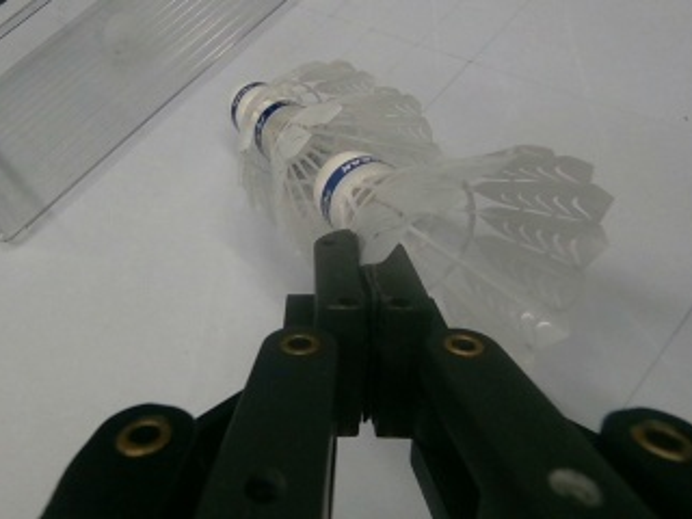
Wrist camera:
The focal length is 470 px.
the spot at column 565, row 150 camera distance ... 18.4 cm
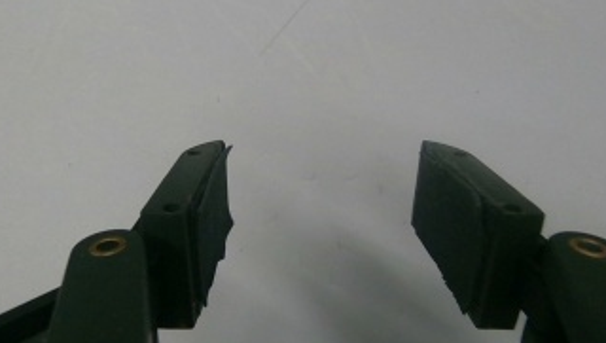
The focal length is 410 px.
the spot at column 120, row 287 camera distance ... 6.0 cm
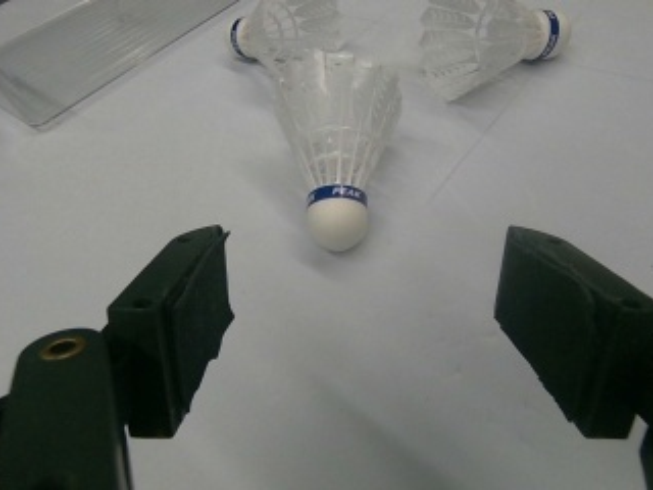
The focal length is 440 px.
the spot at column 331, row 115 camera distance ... 18.4 cm
